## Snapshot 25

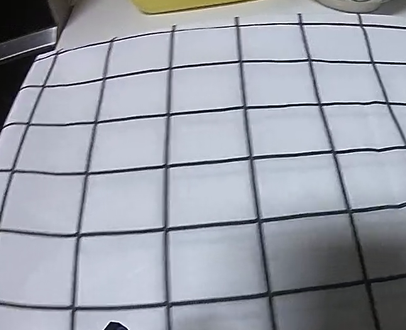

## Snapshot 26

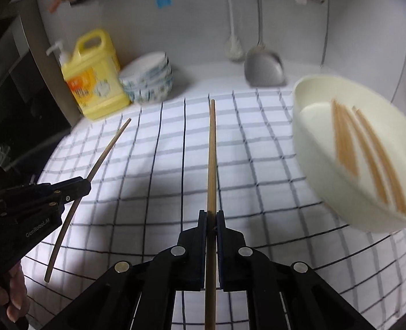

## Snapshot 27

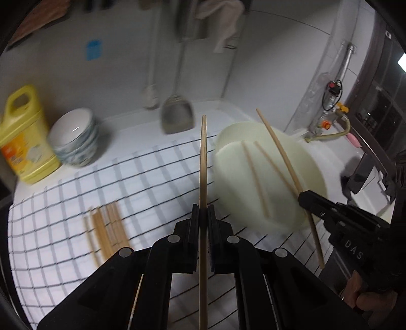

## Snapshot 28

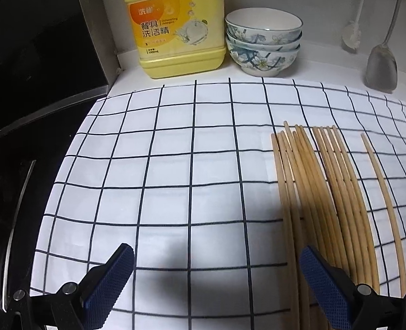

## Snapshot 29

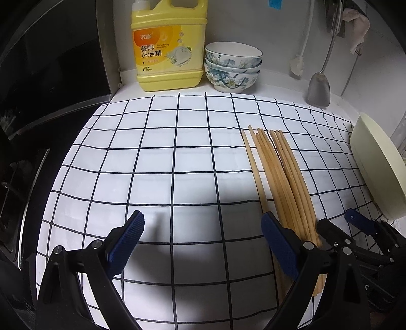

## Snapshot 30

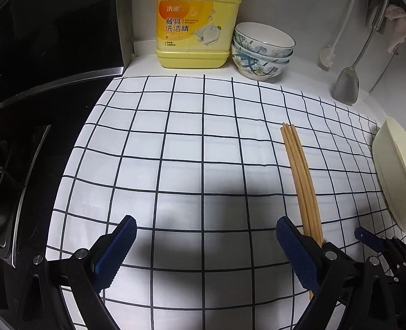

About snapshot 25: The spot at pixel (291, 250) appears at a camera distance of 179 millimeters.
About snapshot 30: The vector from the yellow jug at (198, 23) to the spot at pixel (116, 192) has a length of 276 millimeters.
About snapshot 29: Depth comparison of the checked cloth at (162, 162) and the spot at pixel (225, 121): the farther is the spot at pixel (225, 121).
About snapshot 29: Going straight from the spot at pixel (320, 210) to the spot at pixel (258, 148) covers 121 millimeters.
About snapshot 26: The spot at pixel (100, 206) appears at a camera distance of 227 millimeters.
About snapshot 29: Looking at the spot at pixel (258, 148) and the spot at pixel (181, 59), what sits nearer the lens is the spot at pixel (258, 148).
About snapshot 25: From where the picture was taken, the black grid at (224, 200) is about 199 millimeters away.
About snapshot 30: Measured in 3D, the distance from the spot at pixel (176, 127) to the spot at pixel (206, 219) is 121 millimeters.
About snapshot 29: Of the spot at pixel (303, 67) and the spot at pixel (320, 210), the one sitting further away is the spot at pixel (303, 67).
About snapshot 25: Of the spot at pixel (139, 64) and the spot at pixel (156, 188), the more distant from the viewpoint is the spot at pixel (139, 64).
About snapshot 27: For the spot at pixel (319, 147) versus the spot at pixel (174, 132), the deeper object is the spot at pixel (319, 147).
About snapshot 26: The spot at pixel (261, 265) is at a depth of 63 millimeters.
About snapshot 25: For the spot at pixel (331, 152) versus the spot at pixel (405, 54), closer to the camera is the spot at pixel (331, 152).
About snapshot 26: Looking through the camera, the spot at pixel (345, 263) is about 126 millimeters away.
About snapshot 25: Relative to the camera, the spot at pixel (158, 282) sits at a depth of 176 millimeters.
